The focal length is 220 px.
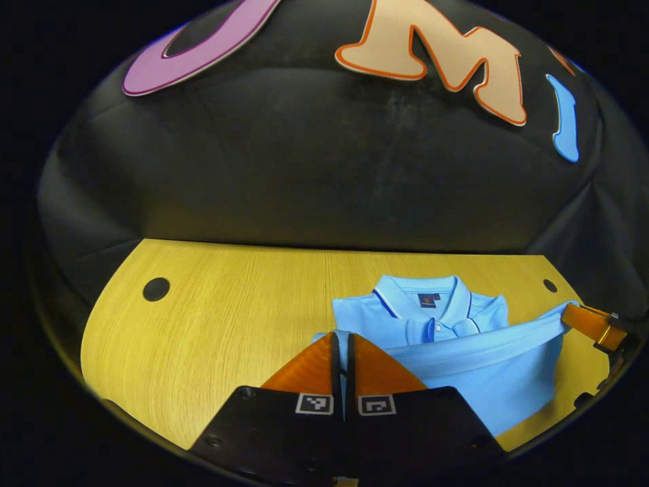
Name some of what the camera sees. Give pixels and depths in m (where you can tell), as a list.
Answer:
- hem (476,344)
- collar (422,297): 0.296 m

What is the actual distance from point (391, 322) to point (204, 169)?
347 millimetres

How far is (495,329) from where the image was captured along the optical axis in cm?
21.8

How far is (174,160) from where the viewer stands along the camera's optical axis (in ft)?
0.778

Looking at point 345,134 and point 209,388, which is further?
point 345,134

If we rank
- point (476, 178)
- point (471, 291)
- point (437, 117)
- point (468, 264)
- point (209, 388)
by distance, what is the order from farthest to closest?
point (468, 264) → point (471, 291) → point (476, 178) → point (437, 117) → point (209, 388)

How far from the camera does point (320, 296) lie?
294mm

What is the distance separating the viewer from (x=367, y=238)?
0.357 m

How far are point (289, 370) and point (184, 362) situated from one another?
0.201 metres

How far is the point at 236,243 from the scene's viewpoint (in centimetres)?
36.6

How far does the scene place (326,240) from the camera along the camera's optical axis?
1.189 ft

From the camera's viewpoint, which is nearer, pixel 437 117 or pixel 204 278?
pixel 437 117

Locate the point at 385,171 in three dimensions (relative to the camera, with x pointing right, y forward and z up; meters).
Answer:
(0.080, 0.271, 0.112)

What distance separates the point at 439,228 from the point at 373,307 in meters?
0.197

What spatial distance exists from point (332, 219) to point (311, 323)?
6.91 inches

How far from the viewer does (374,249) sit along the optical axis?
379 millimetres

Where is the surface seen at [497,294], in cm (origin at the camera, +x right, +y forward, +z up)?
(31.5, 29.4, -10.7)

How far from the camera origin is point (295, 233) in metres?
0.350
